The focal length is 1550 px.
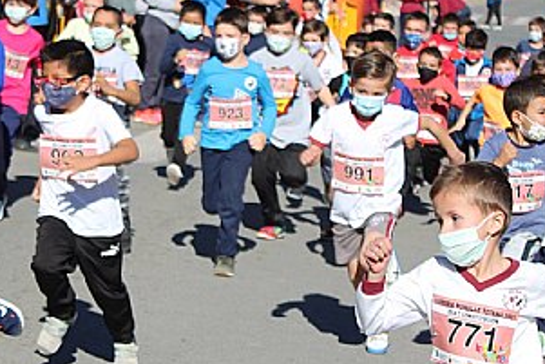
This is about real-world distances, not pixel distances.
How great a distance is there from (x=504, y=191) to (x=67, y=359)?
399 centimetres

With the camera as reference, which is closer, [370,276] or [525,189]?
[370,276]

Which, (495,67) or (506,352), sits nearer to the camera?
(506,352)

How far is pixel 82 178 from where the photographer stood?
8.51m

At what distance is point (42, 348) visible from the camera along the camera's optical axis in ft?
28.0

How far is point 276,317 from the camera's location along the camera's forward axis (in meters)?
10.2

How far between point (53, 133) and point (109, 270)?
0.87 metres

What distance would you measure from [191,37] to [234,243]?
4760 millimetres

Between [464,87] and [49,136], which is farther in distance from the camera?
[464,87]

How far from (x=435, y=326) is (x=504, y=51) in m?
8.84

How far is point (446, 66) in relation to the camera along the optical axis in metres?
15.7

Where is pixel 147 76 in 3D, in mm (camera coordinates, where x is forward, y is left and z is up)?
(19272, 1557, 1308)

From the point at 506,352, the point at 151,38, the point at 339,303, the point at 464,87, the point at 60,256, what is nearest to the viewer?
the point at 506,352

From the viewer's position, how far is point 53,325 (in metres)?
8.55

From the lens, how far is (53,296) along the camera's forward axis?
849 centimetres

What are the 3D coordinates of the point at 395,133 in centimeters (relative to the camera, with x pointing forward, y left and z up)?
(1001, -79, 31)

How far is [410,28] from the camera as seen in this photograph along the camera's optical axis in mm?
16747

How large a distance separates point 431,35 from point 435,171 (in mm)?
3570

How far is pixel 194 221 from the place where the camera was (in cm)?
1339

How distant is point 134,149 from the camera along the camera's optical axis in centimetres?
825

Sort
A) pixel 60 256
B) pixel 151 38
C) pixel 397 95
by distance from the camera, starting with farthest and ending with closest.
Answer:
1. pixel 151 38
2. pixel 397 95
3. pixel 60 256

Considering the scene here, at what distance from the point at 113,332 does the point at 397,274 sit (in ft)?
8.43

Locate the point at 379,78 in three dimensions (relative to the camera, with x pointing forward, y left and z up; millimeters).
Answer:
(9898, -676, 654)
